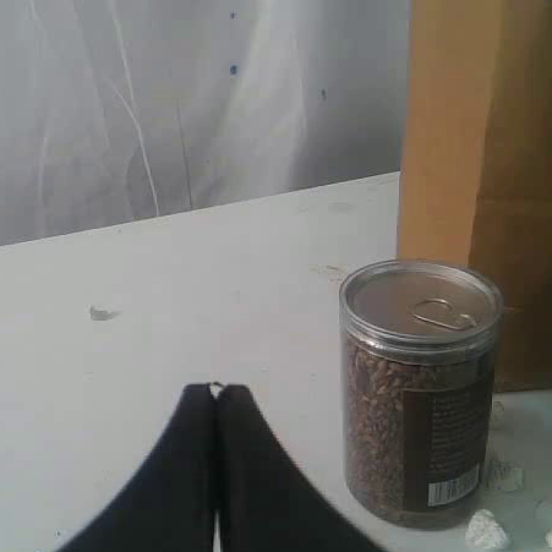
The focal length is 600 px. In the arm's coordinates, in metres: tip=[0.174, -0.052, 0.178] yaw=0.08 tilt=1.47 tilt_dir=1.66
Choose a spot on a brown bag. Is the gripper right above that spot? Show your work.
Brown bag: at (502, 162)
Spot straight below the gripper: below the picture
Offset right in the picture ≈ 0.142 m
Offset up in the picture ≈ 0.198 m
Picture right, in the arm's axes = (cos(yaw), sin(yaw)) = (cos(0.08), sin(0.08)) = (0.997, 0.080)
Picture up, in the arm's axes = (-sin(yaw), cos(yaw)) = (-0.080, 0.997)
Move = offset right × picture right + offset up × picture up = 0.142 × (0.997, 0.080) + 0.198 × (-0.080, 0.997) = (0.126, 0.209) m
New position = tip + move = (0.174, -0.052) + (0.126, 0.209) = (0.300, 0.157) m
Distance to move = √(0.126² + 0.209²) = 0.244 m
Lined up (within 0.02 m)? 0.244 ≥ 0.02, so no
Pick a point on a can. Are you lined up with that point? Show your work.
Can: at (421, 321)
Spot straight below the gripper: below the picture
Offset right in the picture ≈ 0.088 m
Offset up in the picture ≈ 0.137 m
Picture right, in the arm's axes = (cos(yaw), sin(yaw)) = (cos(0.08), sin(0.08)) = (0.997, 0.080)
Picture up, in the arm's axes = (-sin(yaw), cos(yaw)) = (-0.080, 0.997)
Move = offset right × picture right + offset up × picture up = 0.088 × (0.997, 0.080) + 0.137 × (-0.080, 0.997) = (0.077, 0.144) m
New position = tip + move = (0.174, -0.052) + (0.077, 0.144) = (0.251, 0.092) m
Distance to move = √(0.077² + 0.144²) = 0.163 m
Lined up (within 0.02 m)? 0.163 ≥ 0.02, so no
